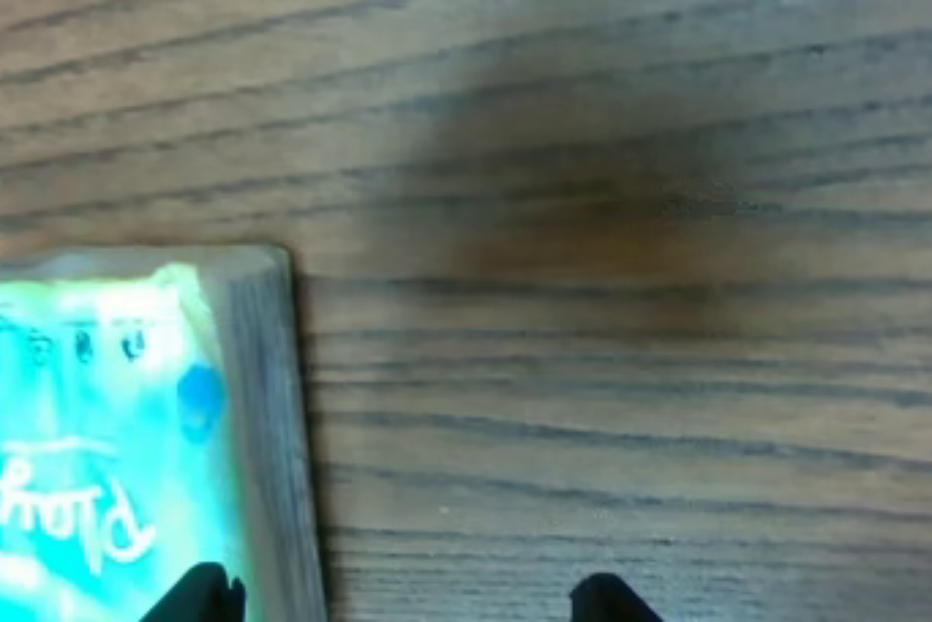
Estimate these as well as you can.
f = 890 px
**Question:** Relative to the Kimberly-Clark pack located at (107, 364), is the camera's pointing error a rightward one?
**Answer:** yes

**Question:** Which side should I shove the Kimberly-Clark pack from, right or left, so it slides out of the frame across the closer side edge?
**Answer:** right

